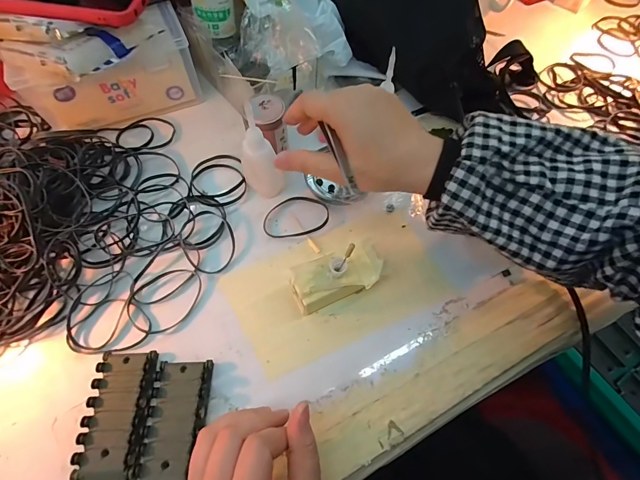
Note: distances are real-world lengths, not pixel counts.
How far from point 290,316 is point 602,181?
10.11 inches

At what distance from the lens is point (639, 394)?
487 mm

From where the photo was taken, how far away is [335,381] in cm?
28.7

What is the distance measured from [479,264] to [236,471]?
0.913 ft

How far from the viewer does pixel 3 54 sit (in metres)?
0.332

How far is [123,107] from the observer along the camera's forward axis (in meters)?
0.397

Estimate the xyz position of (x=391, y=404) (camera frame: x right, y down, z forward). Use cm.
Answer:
(5.9, 13.6, 27.8)

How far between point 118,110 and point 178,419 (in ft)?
1.143

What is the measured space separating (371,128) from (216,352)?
0.743 ft

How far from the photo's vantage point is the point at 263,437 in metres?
0.202

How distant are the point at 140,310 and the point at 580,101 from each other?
58.7 centimetres

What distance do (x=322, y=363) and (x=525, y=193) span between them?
20.7cm

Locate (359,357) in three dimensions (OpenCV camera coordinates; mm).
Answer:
(35, 104, 297)

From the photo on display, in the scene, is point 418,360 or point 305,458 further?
point 418,360

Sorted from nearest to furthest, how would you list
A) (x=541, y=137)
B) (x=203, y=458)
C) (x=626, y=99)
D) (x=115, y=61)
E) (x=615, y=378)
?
(x=203, y=458), (x=541, y=137), (x=115, y=61), (x=626, y=99), (x=615, y=378)

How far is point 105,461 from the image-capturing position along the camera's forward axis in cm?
24.8

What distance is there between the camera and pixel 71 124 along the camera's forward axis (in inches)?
15.19

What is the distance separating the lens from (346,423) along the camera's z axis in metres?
0.272

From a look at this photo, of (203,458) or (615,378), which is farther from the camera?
(615,378)

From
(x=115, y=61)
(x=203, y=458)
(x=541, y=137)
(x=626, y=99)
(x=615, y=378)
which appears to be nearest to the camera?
(x=203, y=458)

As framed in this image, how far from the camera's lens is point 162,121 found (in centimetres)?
41.7

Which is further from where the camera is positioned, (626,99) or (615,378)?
(615,378)

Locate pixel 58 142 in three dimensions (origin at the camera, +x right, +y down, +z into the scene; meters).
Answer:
(-0.276, -0.103, 0.355)
